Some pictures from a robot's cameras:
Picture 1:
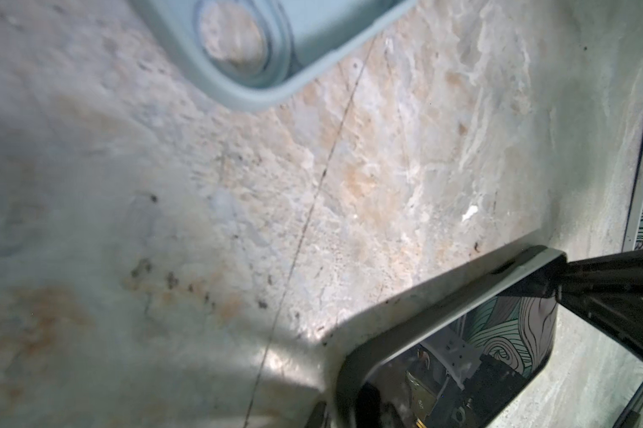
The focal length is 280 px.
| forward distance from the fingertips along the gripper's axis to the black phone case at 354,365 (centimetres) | 0.8 |
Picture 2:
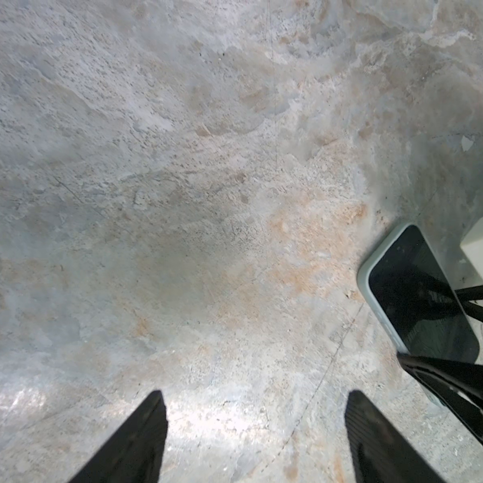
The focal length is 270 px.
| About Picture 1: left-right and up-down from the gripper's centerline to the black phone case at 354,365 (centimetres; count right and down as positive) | [0.2, -1.4] |
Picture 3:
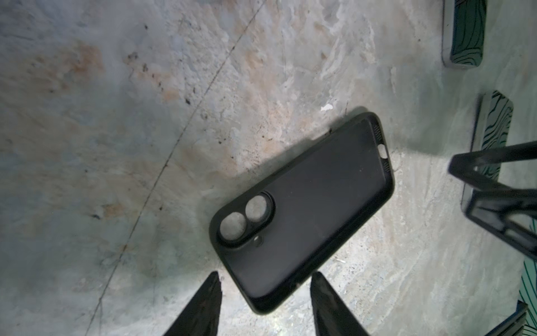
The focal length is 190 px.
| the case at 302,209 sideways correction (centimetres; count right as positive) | 2.8 |
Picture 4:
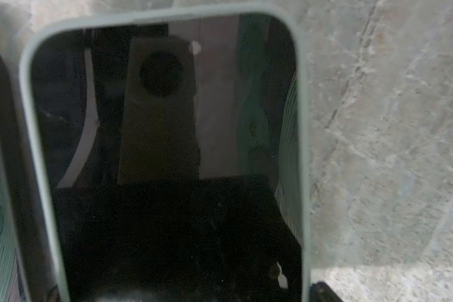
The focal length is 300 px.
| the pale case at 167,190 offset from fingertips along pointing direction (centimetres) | 1.0 |
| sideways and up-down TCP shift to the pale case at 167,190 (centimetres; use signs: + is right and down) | [-0.5, -3.3] |
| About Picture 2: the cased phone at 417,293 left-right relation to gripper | right |
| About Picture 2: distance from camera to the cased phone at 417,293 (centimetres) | 22.7 |
